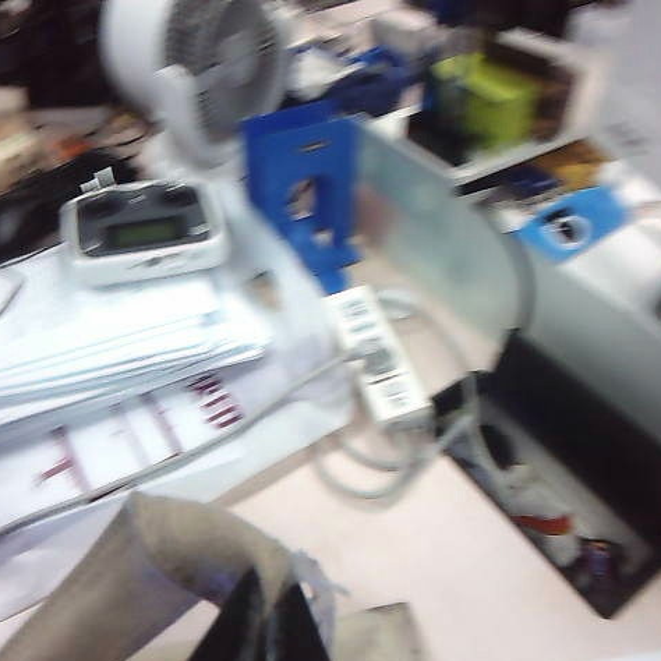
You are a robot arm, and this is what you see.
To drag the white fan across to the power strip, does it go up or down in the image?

Down.

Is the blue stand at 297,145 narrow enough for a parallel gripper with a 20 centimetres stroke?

Yes.

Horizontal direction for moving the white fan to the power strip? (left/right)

Right.

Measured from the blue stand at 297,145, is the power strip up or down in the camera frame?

Down.

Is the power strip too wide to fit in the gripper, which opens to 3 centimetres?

Yes.

